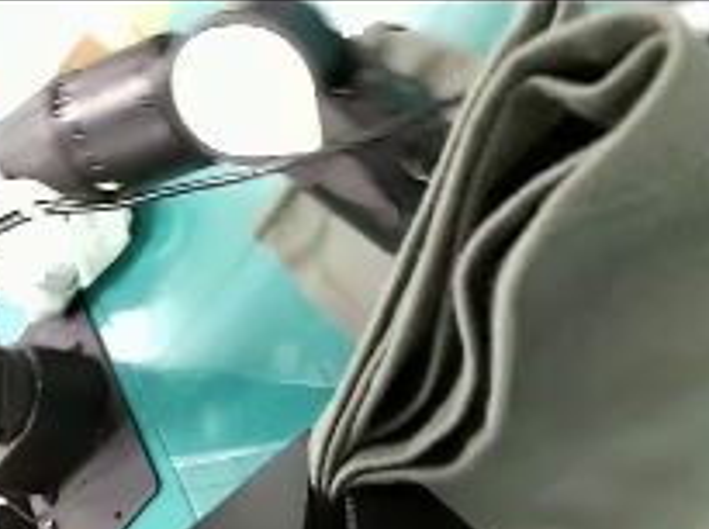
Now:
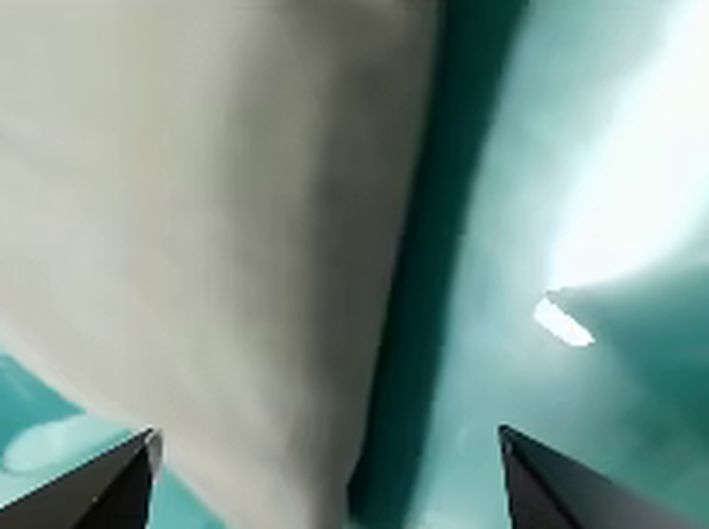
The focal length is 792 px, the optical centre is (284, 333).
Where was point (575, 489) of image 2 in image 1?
on the gripper
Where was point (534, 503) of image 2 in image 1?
on the gripper
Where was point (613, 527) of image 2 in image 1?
on the gripper
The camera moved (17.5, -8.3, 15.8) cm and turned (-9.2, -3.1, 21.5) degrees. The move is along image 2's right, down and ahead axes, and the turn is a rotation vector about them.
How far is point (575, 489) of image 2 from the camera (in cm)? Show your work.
Same point in image 1: it moves with the camera, so can't triangulate
Depth by eye ~ 13.5 cm
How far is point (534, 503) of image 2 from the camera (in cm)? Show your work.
Same point in image 1: it moves with the camera, so can't triangulate
Depth by eye ~ 14.8 cm
